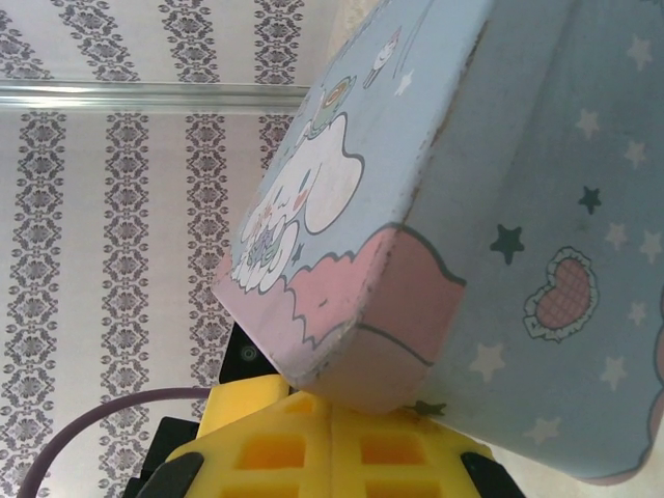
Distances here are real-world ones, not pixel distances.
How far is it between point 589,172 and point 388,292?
4.5cm

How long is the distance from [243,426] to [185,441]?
114 millimetres

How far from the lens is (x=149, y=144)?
72.3cm

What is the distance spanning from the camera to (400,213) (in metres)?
0.061

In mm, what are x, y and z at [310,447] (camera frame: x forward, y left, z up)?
(67, 4, -32)

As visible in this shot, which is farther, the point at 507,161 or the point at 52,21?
the point at 52,21

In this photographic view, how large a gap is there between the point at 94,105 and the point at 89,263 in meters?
0.281

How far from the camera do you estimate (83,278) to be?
0.655 m

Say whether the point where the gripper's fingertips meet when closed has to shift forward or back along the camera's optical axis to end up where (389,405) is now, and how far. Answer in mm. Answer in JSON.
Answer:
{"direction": "back", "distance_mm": 24}

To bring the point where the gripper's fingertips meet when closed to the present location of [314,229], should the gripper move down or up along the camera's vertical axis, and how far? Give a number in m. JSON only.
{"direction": "up", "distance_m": 0.040}

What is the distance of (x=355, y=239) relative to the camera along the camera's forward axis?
6.8cm

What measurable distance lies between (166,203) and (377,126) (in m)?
0.691

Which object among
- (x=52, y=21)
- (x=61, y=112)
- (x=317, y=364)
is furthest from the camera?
(x=61, y=112)

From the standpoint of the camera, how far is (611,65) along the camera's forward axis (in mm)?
73

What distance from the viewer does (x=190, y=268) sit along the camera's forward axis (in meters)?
0.689

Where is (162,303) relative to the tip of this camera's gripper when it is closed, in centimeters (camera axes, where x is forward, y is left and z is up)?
(57.6, 28.0, -4.7)

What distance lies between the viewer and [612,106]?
0.240 feet

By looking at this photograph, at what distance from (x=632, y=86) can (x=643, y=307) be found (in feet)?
0.135

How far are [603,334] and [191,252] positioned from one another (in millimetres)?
685

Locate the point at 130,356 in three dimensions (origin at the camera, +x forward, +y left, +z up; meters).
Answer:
(0.643, 0.320, -0.163)

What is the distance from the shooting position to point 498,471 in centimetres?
5.9

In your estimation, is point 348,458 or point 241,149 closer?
point 348,458

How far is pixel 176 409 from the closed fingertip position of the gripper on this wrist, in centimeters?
63.5

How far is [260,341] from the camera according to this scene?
84 mm

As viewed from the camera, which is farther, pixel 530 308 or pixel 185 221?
pixel 185 221

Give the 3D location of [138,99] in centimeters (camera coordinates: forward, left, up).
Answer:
(71.7, 34.3, 27.4)

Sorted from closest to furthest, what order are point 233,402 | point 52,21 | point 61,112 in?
1. point 233,402
2. point 52,21
3. point 61,112
